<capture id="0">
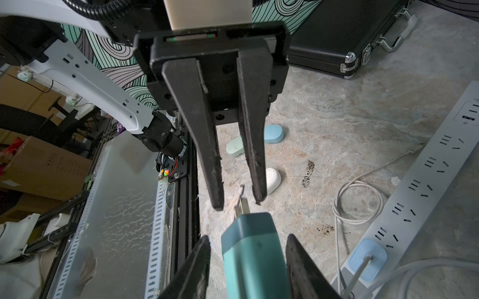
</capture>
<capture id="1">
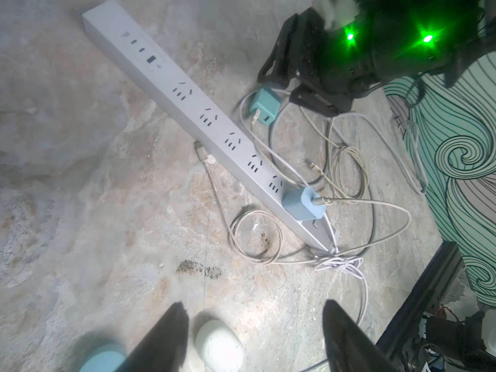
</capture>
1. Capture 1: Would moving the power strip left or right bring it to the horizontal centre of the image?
right
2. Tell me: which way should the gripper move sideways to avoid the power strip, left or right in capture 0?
left
